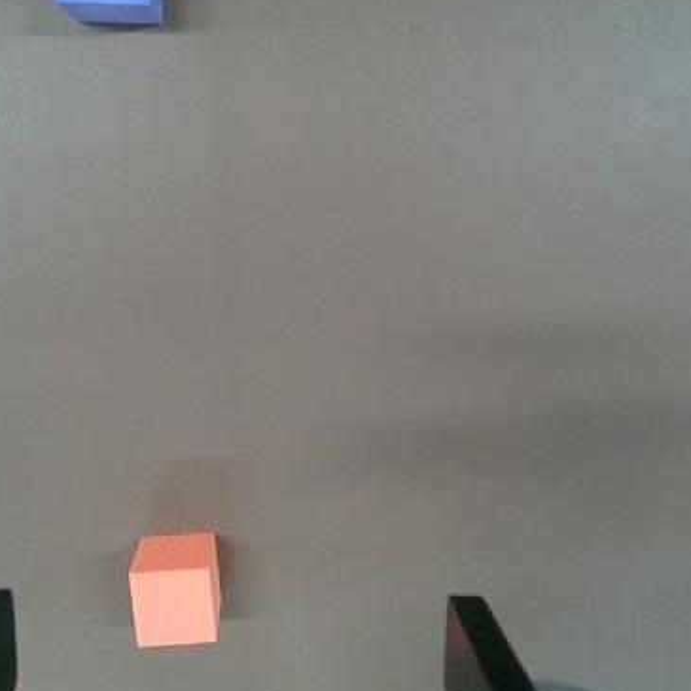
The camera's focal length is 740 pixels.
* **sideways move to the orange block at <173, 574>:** left 7 cm
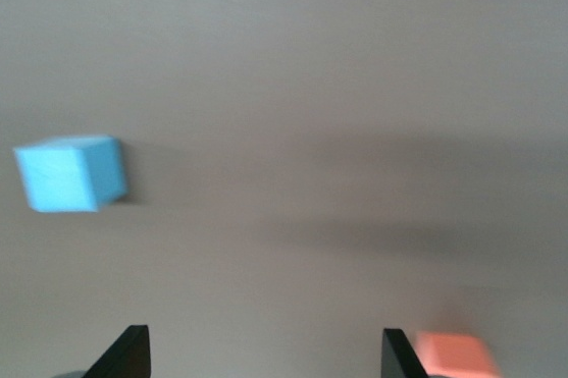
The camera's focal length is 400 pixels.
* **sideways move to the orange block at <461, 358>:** right 19 cm
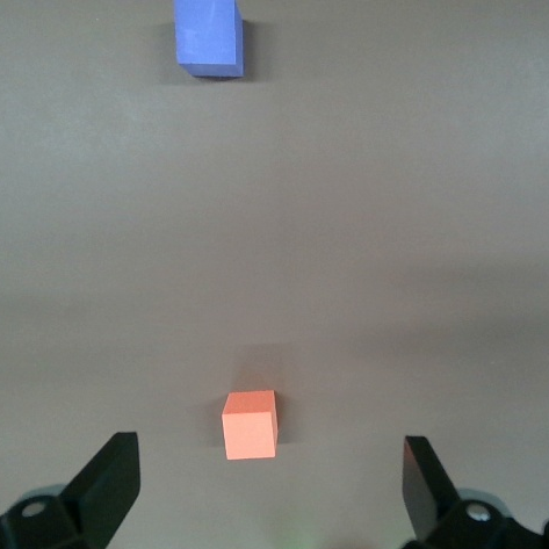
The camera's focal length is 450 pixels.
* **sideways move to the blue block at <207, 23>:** left 8 cm
